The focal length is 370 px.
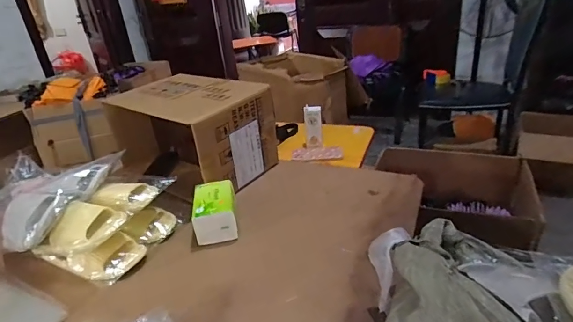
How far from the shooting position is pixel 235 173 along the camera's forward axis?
929 mm

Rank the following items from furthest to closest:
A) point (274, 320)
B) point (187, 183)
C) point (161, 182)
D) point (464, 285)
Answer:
point (187, 183) → point (161, 182) → point (274, 320) → point (464, 285)

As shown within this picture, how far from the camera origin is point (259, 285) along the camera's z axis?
2.273ft

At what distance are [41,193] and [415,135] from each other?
1870 mm

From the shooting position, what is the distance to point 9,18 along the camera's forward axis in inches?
81.07

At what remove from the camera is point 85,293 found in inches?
27.61

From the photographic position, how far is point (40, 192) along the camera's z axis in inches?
29.63

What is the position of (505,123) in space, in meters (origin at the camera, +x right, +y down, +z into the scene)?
(1.073, -0.185, 1.823)

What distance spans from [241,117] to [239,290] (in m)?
0.404

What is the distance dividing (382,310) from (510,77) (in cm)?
147.7

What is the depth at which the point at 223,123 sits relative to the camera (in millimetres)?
855

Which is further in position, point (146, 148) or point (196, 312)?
point (146, 148)

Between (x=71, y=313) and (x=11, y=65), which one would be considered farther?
(x=11, y=65)

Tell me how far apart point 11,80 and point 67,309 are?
201.6 centimetres

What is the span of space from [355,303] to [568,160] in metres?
1.367

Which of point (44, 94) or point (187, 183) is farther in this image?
point (44, 94)

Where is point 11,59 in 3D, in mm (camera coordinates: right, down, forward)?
(-1560, -575, 2108)

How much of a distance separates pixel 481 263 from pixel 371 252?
0.163m

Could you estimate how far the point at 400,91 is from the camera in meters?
2.145

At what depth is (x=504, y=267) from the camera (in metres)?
0.539

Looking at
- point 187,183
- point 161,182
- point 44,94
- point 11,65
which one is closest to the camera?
point 161,182

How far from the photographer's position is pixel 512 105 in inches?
67.18

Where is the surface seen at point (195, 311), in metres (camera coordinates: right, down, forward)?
(-0.162, 0.266, 0.660)
